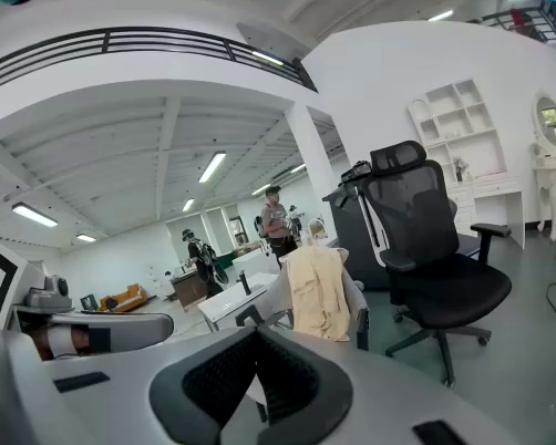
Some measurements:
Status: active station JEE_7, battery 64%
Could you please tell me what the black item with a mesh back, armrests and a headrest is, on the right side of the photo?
An office chair
For the spot at pixel column 351, row 155 and the spot at pixel column 309, row 286, which is farther from the camera?
The spot at pixel column 351, row 155.
what depth is the spot at pixel column 137, row 207 at
Around 3.52 meters.
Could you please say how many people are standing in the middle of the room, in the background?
Two people
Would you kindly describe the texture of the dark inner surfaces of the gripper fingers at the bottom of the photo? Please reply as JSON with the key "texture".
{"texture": "mesh-like grid"}
What depth would a depth sensor at the camera report for the pale yellow garment located at column 320, row 290?
Around 0.65 meters.
Could you work out the distance between the spot at pixel column 351, row 155 and the spot at pixel column 114, row 279?
Around 7.06 meters.
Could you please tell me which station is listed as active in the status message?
The active station is JEE_7.
